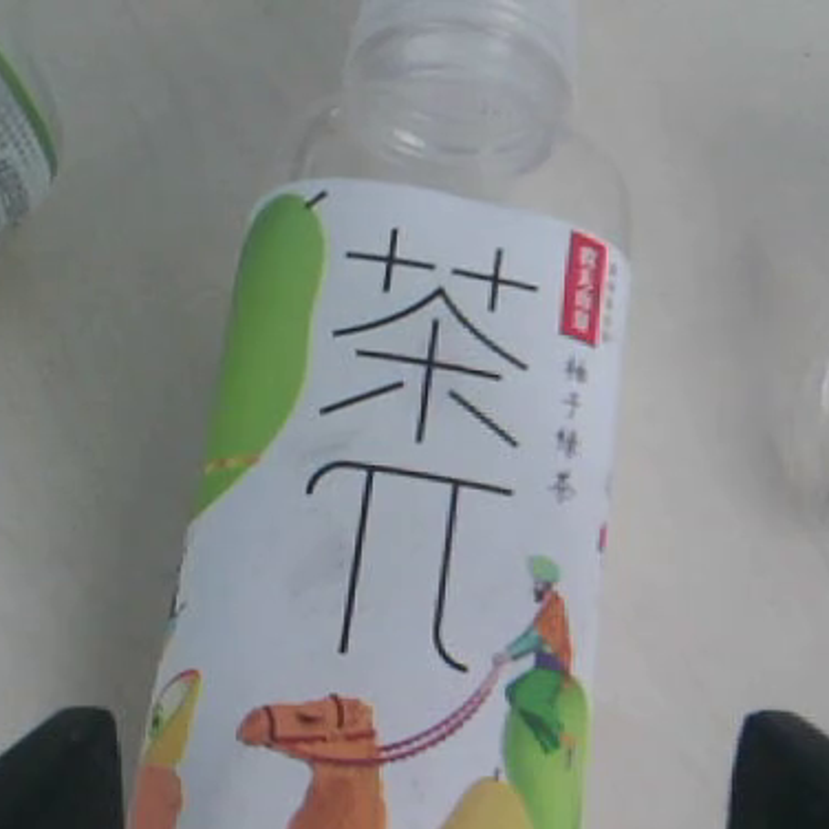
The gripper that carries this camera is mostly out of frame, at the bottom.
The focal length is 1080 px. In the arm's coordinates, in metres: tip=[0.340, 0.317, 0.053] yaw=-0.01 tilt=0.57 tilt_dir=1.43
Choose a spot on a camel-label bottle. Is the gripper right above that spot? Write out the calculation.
Camel-label bottle: pixel (408, 640)
Spot straight below the gripper: (425, 783)
Error right in the image ≈ -0.002 m
Error up in the image ≈ 0.017 m
Image right, in the arm's axes = (cos(yaw), sin(yaw)) = (cos(-0.01), sin(-0.01)) = (1.000, -0.010)
Image up, in the arm's axes = (-sin(yaw), cos(yaw)) = (0.010, 1.000)
Move = error right × image right + error up × image up = -0.002 × (1.000, -0.010) + 0.017 × (0.010, 1.000) = (-0.002, 0.017) m
New position = tip + move = (0.340, 0.317) + (-0.002, 0.017) = (0.338, 0.334) m
Distance to move = √((-0.002)² + 0.017²) = 0.017 m
Lined up (within 0.02 m)? 0.017 < 0.02, so yes
